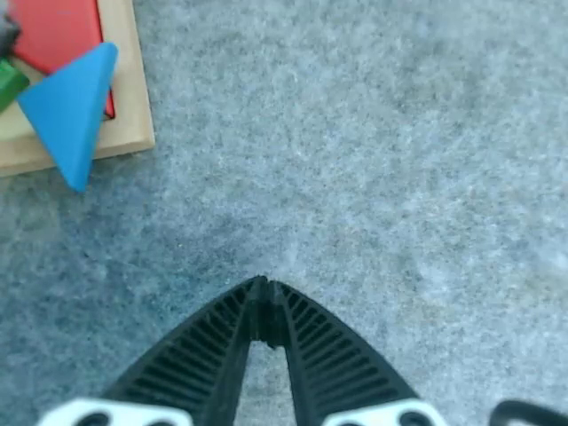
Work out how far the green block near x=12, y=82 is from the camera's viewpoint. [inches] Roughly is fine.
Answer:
5
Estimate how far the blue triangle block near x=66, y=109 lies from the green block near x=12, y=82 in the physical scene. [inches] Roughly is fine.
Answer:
1
